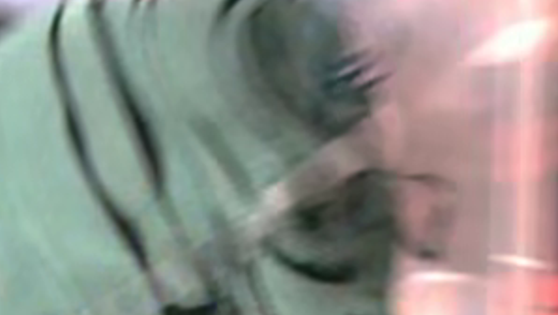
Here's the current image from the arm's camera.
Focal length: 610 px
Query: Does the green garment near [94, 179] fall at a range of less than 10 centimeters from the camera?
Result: No.
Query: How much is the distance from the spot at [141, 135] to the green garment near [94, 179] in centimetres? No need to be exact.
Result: Straight line: 2 centimeters.
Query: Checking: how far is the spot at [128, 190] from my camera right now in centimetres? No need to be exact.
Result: Estimated at 20 centimeters.
